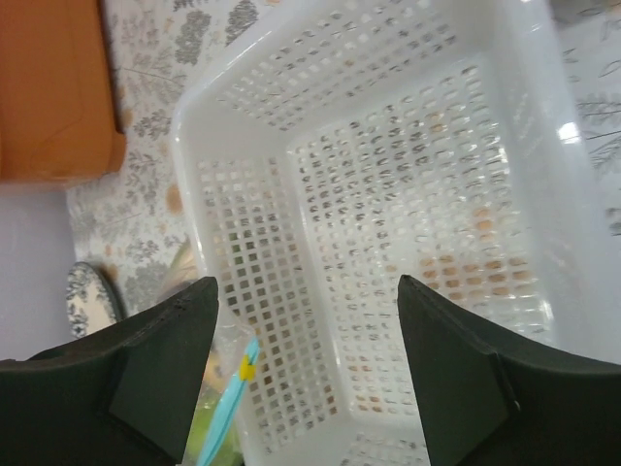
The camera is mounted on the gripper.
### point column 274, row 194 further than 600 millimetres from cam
No.

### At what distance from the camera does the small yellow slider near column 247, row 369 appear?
Approx. 229 millimetres.

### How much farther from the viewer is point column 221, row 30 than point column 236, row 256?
Approx. 85 millimetres.

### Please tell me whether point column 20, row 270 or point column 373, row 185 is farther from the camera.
Point column 20, row 270.

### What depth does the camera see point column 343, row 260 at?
Approx. 344 millimetres.

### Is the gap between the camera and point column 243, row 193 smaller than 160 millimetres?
No.

